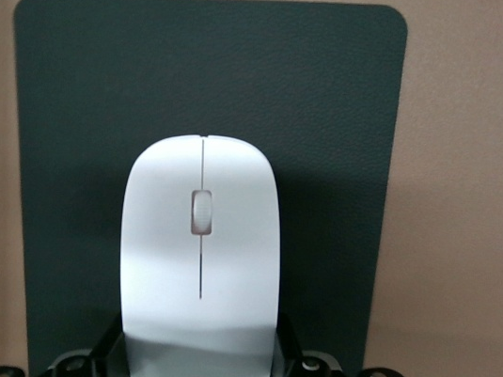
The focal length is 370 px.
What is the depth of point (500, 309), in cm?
16.2
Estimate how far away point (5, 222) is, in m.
0.169
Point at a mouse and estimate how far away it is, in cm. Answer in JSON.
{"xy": [199, 247], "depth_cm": 13.3}
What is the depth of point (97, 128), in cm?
15.9
